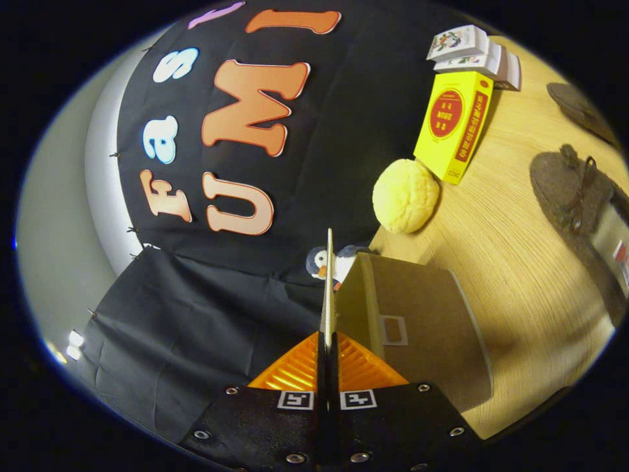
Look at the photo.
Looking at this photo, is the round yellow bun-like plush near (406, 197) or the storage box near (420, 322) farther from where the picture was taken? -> the round yellow bun-like plush
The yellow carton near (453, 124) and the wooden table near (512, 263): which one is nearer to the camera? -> the wooden table
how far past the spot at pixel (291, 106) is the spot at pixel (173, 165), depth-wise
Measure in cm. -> around 16.9cm
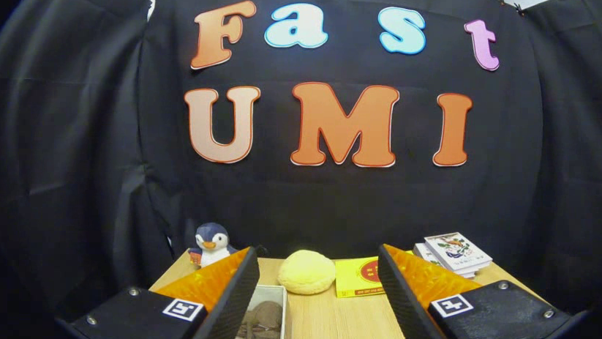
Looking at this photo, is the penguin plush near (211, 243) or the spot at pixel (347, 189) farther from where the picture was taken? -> the spot at pixel (347, 189)
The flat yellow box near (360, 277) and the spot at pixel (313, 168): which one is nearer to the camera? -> the flat yellow box near (360, 277)
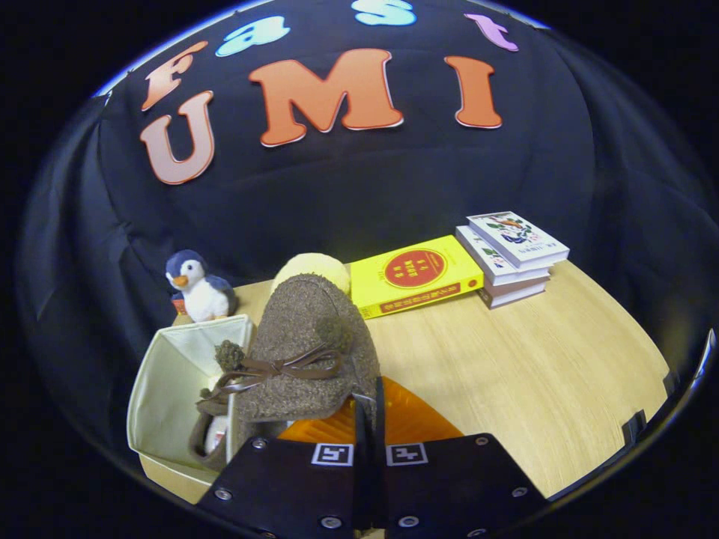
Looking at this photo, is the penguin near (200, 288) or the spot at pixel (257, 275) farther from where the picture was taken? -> the spot at pixel (257, 275)
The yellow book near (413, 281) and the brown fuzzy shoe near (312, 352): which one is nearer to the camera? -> the brown fuzzy shoe
